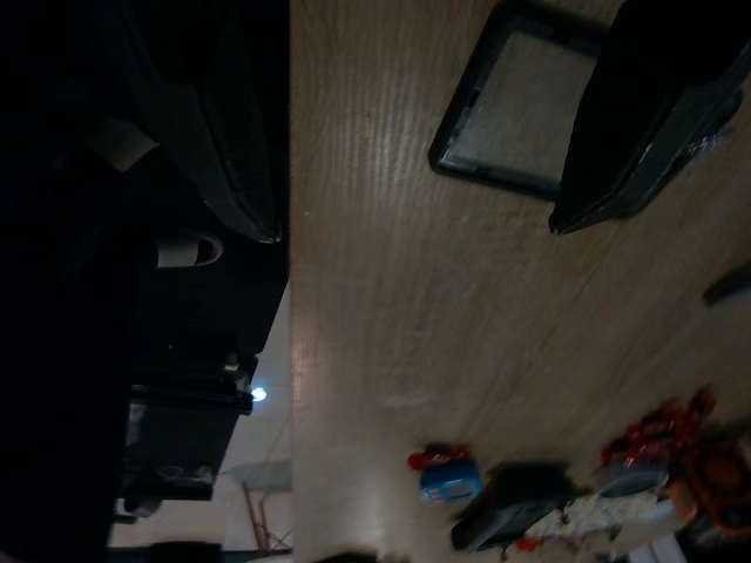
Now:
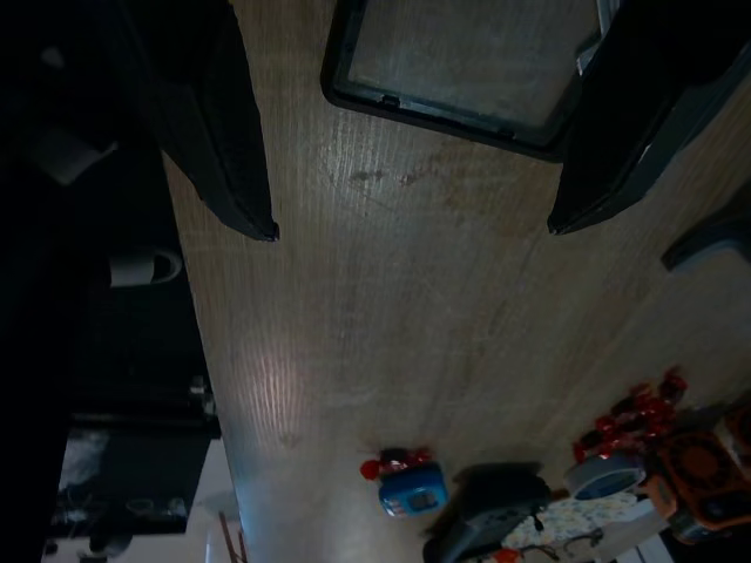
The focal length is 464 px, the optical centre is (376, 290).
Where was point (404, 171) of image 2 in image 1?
[484, 223]
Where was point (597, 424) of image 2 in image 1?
[627, 431]
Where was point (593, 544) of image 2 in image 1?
[610, 538]
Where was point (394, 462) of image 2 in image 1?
[438, 455]
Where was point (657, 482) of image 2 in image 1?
[679, 486]
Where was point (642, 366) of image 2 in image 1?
[674, 383]
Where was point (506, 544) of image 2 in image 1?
[528, 533]
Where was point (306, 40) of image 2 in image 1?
[422, 127]
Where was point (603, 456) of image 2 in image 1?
[630, 460]
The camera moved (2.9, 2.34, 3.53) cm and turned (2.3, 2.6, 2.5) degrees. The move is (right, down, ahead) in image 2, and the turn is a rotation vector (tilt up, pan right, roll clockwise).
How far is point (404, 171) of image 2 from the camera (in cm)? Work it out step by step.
Match in image 1: (484, 223)
Lens distortion: small
With the camera's turn undone = (484, 223) rotated by (-2.3, -2.6, -2.5) degrees = (459, 238)
Parallax in y = 238 - 171 = 67 px
Pixels from centre = 238 - 290 = -52 px
Depth = (focal length × move down - pixels from centre × move ahead) / parallax = (464 × 2.34 - (-52) × 3.53) / 67 = (1085.76 - (-183.56)) / 67 = 1269.32 / 67 = 18.9 cm
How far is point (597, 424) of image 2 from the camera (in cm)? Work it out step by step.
Match in image 1: (627, 431)
Lens distortion: small
With the camera's turn undone = (627, 431) rotated by (-2.3, -2.6, -2.5) degrees = (610, 437)
Parallax in x = 610 - 597 = 13 px
Pixels from centre = 610 - 376 = 234 px
Depth = (focal length × move right - pixels from centre × move ahead) / parallax = (464 × 2.9 - 234 × 3.53) / 13 = (1345.6 - 826.02) / 13 = 519.58 / 13 = 40.0 cm
